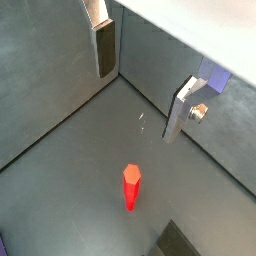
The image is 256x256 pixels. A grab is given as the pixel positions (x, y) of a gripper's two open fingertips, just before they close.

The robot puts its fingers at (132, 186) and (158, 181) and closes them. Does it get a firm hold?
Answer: No

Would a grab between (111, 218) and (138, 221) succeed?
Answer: No

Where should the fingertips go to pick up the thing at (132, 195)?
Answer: [[116, 184], [146, 189]]

